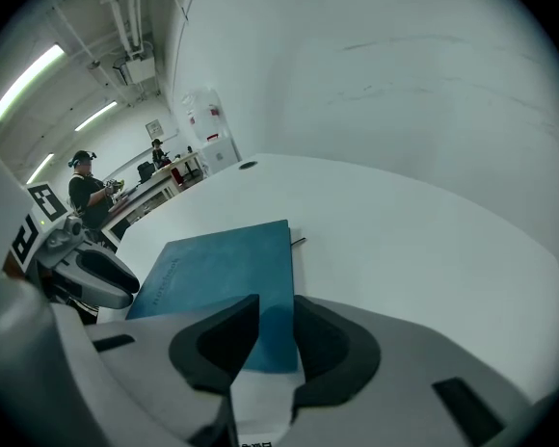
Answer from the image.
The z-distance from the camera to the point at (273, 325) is 0.110 m.
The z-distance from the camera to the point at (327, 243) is 0.165 m.
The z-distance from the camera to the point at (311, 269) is 0.145 m.
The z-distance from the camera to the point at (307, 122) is 0.531 m.
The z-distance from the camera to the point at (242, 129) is 0.964 m.
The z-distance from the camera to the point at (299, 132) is 0.598 m.
